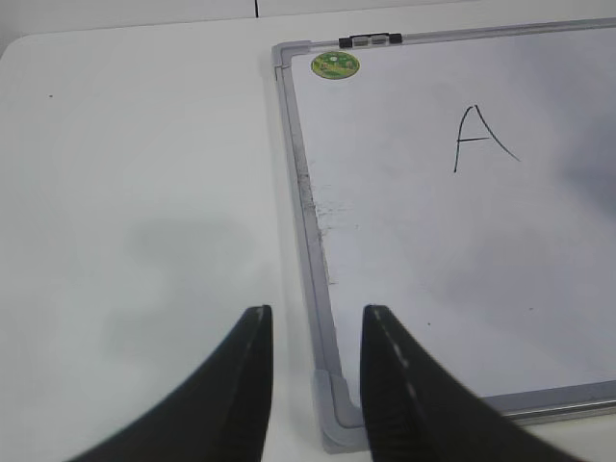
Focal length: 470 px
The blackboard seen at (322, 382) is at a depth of 313 millimeters.
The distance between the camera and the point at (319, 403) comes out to 304 millimeters.
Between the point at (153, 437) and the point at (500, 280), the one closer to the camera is the point at (153, 437).
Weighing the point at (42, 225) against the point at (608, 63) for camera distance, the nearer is the point at (42, 225).
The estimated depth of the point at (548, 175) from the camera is 431 millimeters.
